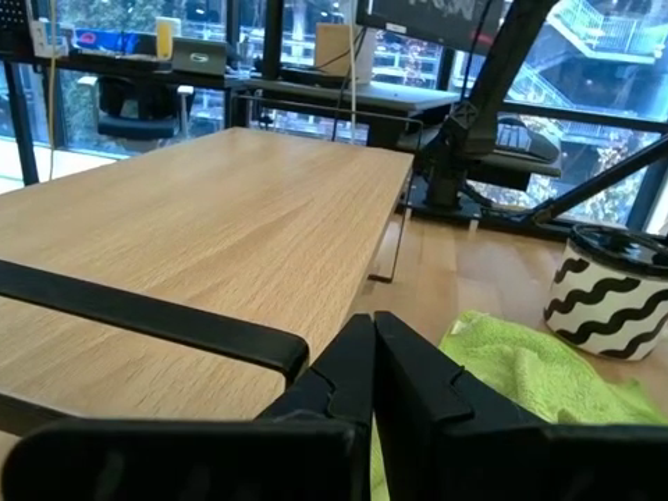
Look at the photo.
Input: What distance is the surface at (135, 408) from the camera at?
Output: 10.7 centimeters or so.
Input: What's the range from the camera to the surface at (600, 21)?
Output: 232.9 centimeters from the camera.
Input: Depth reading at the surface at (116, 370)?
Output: About 11.6 centimeters.
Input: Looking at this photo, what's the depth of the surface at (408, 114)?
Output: The surface at (408, 114) sits about 102.9 centimeters away.
